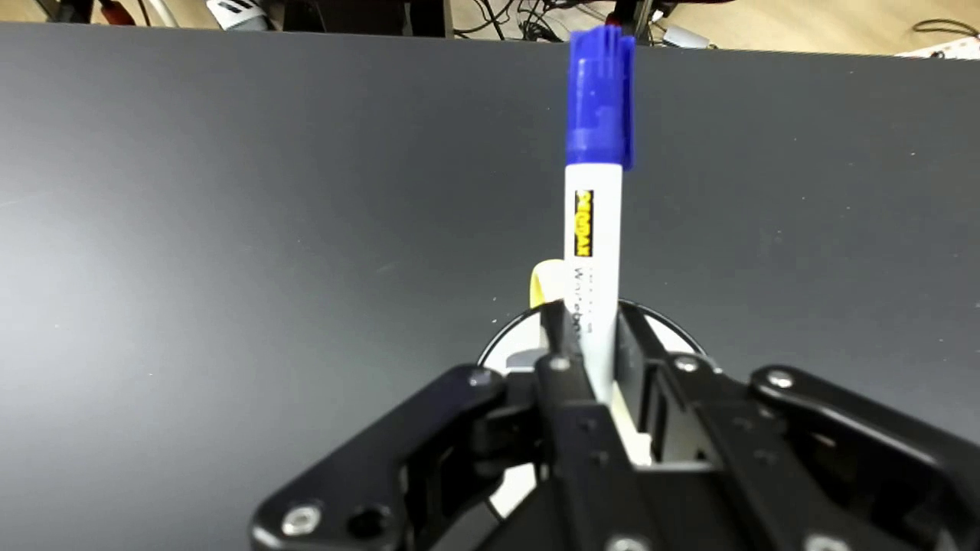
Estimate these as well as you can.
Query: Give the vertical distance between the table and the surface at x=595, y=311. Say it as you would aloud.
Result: Five inches.
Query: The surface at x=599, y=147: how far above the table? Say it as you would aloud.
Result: Six inches.
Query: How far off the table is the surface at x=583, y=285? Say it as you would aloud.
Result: Six inches.
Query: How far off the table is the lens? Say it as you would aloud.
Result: Eleven inches.
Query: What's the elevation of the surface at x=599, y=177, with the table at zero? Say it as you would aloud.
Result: Six inches.
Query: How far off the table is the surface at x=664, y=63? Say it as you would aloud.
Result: Zero inches.
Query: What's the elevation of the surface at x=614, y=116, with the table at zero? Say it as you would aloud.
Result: Seven inches.
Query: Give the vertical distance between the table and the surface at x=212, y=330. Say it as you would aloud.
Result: Zero inches.
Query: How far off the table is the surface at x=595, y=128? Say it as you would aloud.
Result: Seven inches.
